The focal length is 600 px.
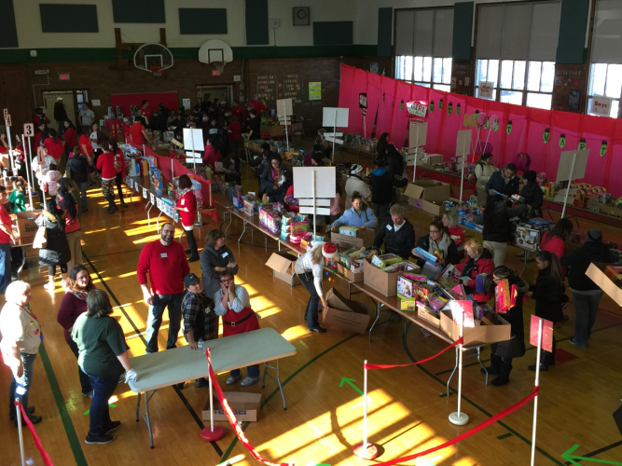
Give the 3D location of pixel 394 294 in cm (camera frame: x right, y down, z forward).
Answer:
(100, 74, 712)

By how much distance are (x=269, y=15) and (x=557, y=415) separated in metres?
20.4

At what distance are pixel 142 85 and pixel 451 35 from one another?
11229 mm

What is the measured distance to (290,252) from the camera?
32.8 ft

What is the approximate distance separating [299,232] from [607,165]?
22.6 feet

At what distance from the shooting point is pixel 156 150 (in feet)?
50.3

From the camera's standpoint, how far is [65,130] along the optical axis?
16.9 m

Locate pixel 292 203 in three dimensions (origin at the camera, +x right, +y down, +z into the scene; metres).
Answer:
(-0.32, -0.50, 10.09)

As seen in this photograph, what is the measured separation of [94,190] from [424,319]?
11838mm

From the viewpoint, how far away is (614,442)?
5684mm

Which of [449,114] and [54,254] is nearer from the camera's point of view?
[54,254]

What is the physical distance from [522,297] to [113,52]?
750 inches

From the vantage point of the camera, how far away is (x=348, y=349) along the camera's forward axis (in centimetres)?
749

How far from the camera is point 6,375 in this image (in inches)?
274

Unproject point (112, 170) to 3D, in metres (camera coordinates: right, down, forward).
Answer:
(-4.31, -1.37, 12.94)

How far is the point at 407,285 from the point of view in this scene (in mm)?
6820

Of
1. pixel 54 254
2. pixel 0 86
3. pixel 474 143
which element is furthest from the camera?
pixel 0 86

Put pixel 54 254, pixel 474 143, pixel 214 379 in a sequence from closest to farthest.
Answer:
1. pixel 214 379
2. pixel 54 254
3. pixel 474 143

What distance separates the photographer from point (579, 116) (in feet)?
40.3

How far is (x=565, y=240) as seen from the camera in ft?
26.7

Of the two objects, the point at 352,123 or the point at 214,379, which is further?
the point at 352,123

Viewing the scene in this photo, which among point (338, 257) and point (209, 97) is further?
point (209, 97)

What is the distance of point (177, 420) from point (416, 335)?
330cm
